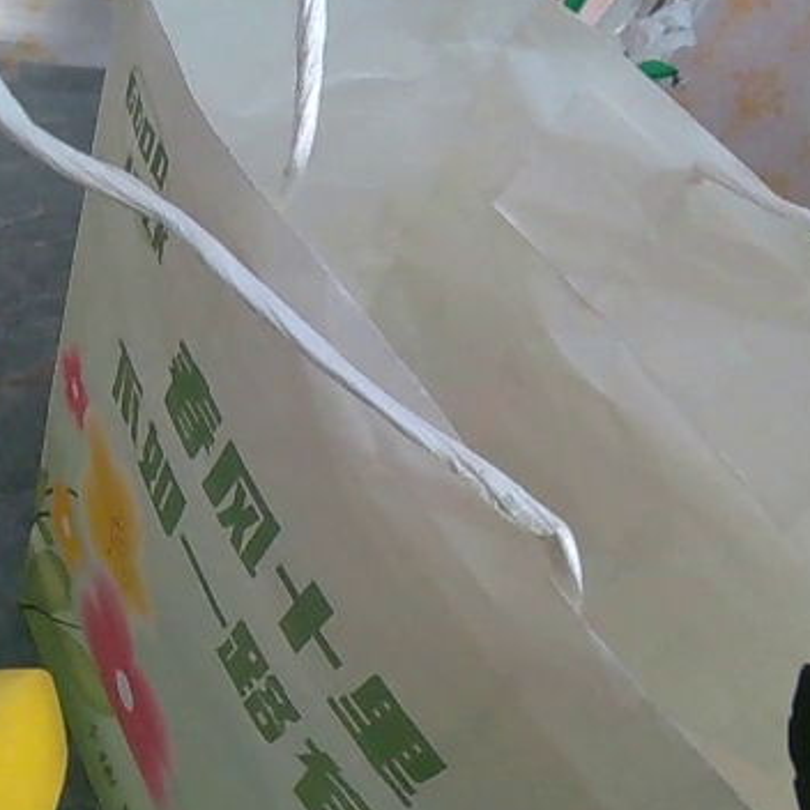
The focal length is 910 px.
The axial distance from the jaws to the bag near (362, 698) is 1.4 in.
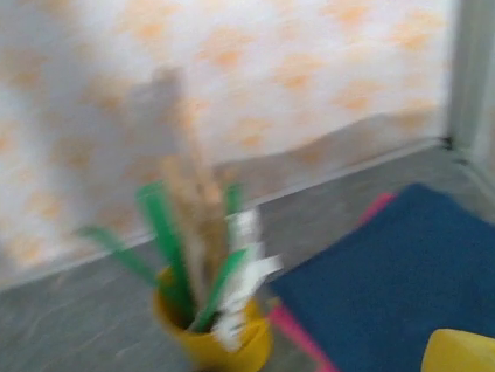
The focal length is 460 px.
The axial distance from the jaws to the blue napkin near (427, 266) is 11.1 in.
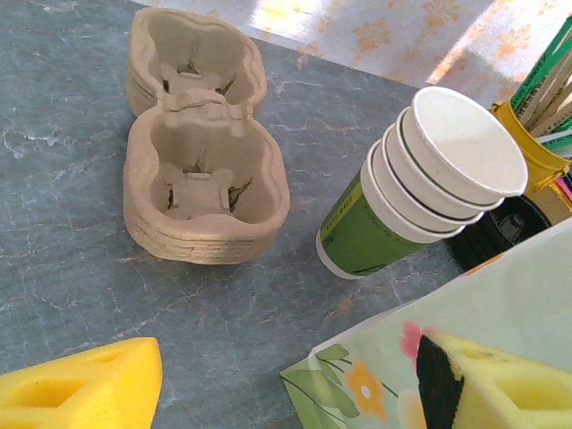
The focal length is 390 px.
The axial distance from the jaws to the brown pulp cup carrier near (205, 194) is 7.9 in.
